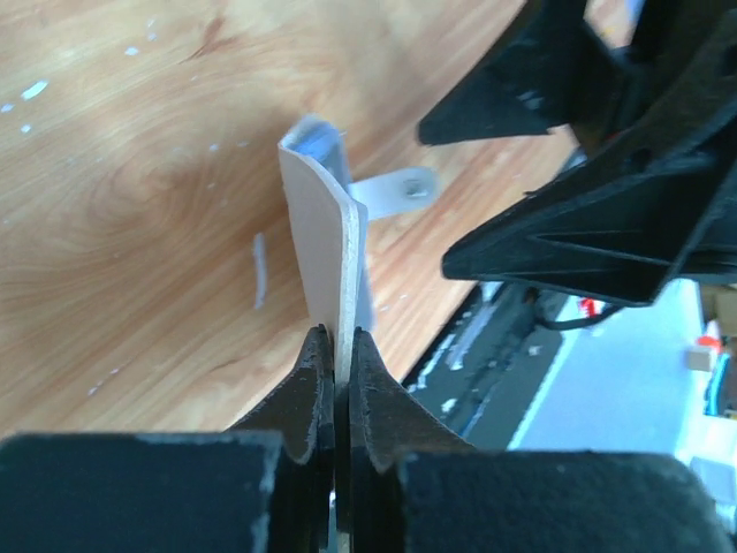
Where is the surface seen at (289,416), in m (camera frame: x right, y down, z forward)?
(-0.013, 0.023, 0.083)

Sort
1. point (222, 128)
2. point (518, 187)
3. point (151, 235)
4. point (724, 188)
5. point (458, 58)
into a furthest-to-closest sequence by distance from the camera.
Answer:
point (518, 187), point (458, 58), point (222, 128), point (151, 235), point (724, 188)

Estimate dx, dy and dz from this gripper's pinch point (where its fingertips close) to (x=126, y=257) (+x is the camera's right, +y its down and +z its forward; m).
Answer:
(-0.083, -0.026, 0.032)

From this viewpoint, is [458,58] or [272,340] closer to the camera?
[272,340]

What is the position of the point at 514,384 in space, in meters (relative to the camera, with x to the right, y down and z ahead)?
(0.110, 0.082, 0.384)

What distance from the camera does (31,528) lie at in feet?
0.096

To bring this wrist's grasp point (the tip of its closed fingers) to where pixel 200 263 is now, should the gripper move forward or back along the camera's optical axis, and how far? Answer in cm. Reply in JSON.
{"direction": "forward", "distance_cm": 5.4}

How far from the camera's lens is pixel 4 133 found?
0.153 meters

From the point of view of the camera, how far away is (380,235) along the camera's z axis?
27.9cm

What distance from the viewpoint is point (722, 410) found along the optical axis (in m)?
3.665

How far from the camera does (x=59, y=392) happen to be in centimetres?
16.6

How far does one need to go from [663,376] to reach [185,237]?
0.677 metres

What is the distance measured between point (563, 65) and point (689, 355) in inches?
26.86

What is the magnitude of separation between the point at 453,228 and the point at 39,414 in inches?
9.74

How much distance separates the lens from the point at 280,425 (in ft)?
0.259

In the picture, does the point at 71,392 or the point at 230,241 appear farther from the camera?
the point at 230,241

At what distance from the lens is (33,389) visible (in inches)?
6.32

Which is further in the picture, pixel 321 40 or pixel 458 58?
pixel 458 58

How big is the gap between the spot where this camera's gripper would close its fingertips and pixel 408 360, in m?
0.156

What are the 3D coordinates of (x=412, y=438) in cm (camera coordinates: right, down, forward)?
(0.7, 2.4, 7.5)

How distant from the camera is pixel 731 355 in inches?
148.36

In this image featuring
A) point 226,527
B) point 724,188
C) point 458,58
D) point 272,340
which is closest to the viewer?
point 226,527

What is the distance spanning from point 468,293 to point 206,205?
7.91 inches

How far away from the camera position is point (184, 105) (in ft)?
0.643

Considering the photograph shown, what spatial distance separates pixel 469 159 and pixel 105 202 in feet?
0.776

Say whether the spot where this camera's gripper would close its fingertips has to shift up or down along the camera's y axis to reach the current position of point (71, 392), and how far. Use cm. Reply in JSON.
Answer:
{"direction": "down", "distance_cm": 2.2}
